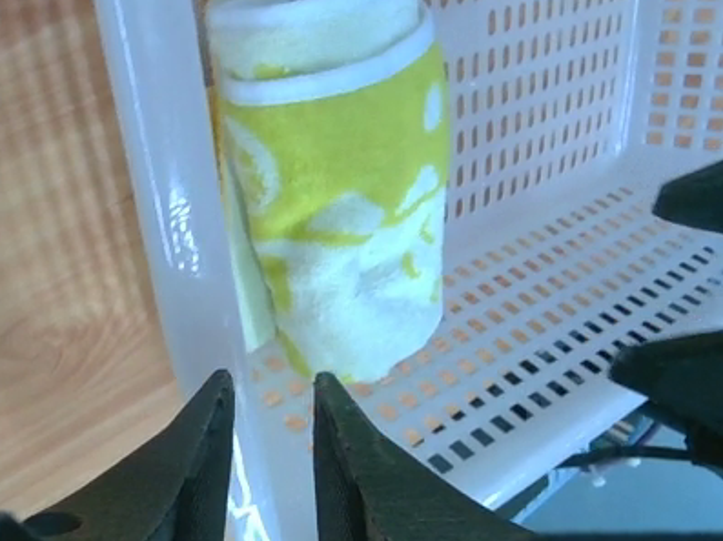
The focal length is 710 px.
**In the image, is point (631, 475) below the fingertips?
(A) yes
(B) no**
(A)

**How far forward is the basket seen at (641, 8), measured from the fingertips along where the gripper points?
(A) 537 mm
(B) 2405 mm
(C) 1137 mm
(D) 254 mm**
(D)

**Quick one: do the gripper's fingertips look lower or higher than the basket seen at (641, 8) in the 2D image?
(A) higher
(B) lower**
(B)

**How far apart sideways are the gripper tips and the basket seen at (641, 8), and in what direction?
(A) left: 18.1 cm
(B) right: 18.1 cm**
(B)

